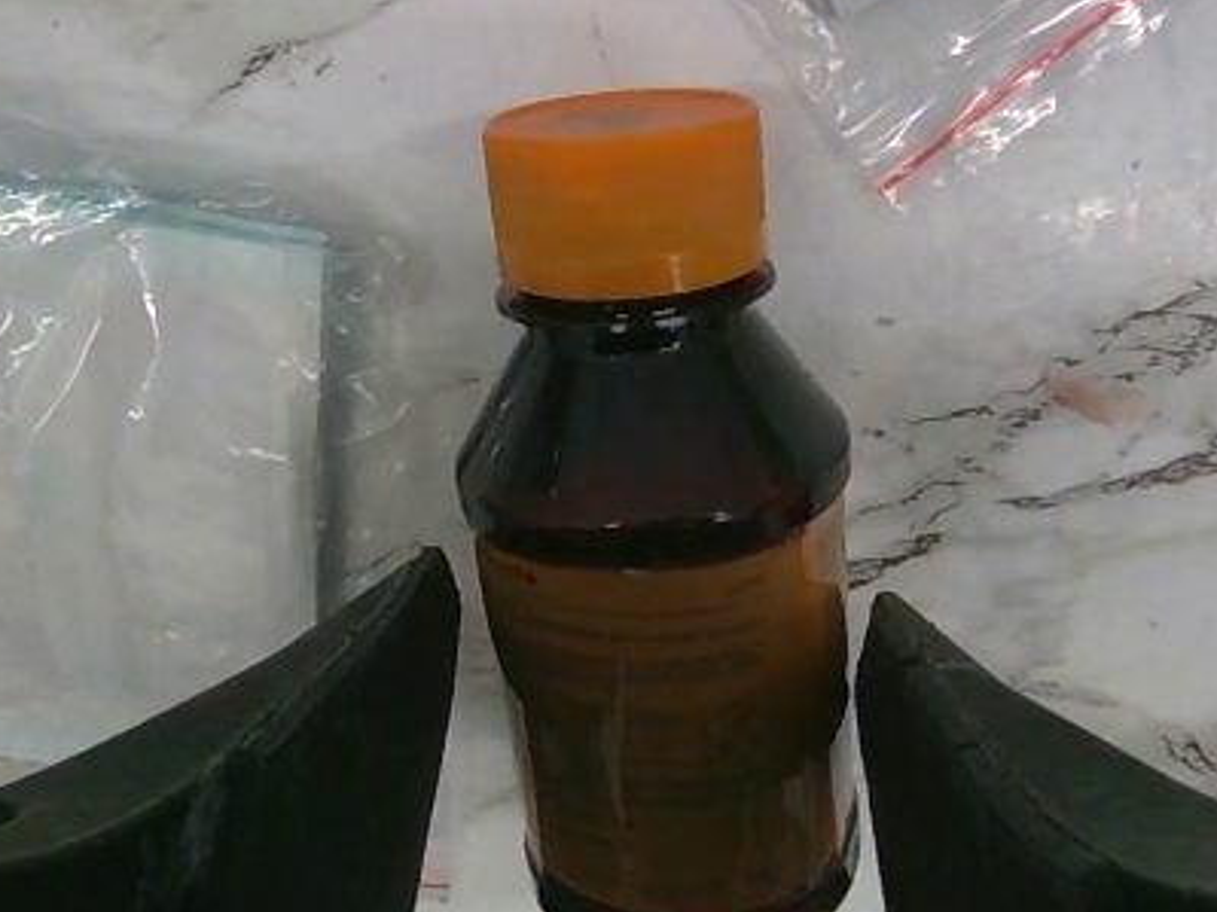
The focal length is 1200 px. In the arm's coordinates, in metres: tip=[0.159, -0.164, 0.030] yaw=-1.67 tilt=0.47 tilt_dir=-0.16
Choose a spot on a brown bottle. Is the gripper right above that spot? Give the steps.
Brown bottle: at (654, 459)
Spot straight below the gripper: (640, 616)
Error right in the picture ≈ 0.002 m
Error up in the picture ≈ 0.030 m
Picture right, in the arm's axes = (cos(yaw), sin(yaw)) = (cos(-1.67), sin(-1.67)) = (-0.099, -0.995)
Picture up, in the arm's axes = (-sin(yaw), cos(yaw)) = (0.995, -0.099)
Move = error right × picture right + error up × picture up = 0.002 × (-0.099, -0.995) + 0.030 × (0.995, -0.099) = (0.030, -0.005) m
Goal = tip + move = (0.159, -0.164) + (0.030, -0.005) = (0.189, -0.169) m
Distance to move = √(0.030² + (-0.005)²) = 0.030 m
Lined up (within 0.02 m)? 0.030 ≥ 0.02, so no
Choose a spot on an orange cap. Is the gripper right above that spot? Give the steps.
Orange cap: at (626, 193)
Spot straight below the gripper: (640, 616)
Error right in the picture ≈ 0.000 m
Error up in the picture ≈ 0.055 m
Picture right, in the arm's axes = (cos(yaw), sin(yaw)) = (cos(-1.67), sin(-1.67)) = (-0.099, -0.995)
Picture up, in the arm's axes = (-sin(yaw), cos(yaw)) = (0.995, -0.099)
Move = error right × picture right + error up × picture up = 0.000 × (-0.099, -0.995) + 0.055 × (0.995, -0.099) = (0.055, -0.005) m
Goal = tip + move = (0.159, -0.164) + (0.055, -0.005) = (0.214, -0.169) m
Distance to move = √(0.055² + (-0.005)²) = 0.055 m
Lined up (within 0.02 m)? 0.055 ≥ 0.02, so no
